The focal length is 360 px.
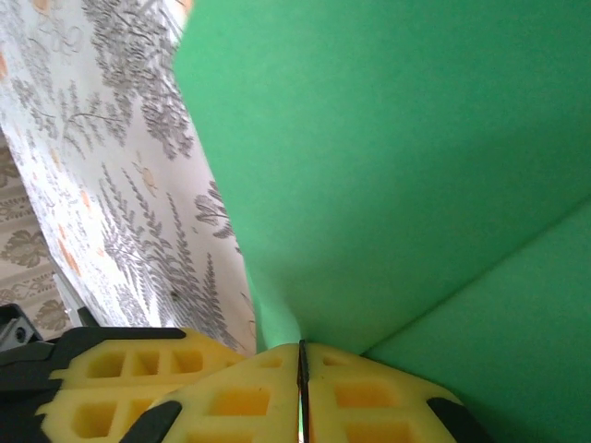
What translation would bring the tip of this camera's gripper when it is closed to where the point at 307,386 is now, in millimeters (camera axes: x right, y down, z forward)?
(1, -4, -25)

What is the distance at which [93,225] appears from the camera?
0.247 meters

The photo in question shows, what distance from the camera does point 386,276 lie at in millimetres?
62

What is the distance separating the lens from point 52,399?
96 millimetres

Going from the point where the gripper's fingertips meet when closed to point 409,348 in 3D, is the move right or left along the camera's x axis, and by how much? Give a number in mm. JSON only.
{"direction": "right", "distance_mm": 19}

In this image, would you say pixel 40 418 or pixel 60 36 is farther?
pixel 60 36

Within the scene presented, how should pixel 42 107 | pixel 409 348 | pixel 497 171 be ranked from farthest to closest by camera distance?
pixel 42 107 > pixel 409 348 > pixel 497 171

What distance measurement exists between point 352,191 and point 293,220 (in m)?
0.017

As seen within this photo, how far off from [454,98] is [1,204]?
0.682 m

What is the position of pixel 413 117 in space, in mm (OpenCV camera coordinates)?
(15, -14, 48)

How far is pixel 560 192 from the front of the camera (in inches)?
1.59

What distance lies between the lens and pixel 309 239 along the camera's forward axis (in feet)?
0.233

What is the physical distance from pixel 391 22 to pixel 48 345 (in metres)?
0.130

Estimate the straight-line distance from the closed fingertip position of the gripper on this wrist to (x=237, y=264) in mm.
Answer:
35

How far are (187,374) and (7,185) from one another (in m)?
0.596

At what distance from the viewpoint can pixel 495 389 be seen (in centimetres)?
5.5

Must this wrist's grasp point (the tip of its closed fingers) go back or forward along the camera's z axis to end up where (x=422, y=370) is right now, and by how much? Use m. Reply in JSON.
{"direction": "back", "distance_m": 0.028}

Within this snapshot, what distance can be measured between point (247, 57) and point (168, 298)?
0.454 feet

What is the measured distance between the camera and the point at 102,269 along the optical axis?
11.01 inches

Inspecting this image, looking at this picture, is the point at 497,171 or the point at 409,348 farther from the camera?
the point at 409,348

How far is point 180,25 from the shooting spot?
0.090m

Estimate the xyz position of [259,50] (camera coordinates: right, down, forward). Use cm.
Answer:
(-0.7, -3.2, 6.7)

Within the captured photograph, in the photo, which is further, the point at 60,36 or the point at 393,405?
the point at 60,36

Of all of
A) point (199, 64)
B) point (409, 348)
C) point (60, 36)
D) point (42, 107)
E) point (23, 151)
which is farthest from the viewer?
point (23, 151)

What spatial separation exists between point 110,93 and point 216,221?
0.249ft

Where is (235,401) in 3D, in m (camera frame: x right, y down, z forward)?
(-0.012, 0.035, 0.071)

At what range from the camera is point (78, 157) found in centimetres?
21.4
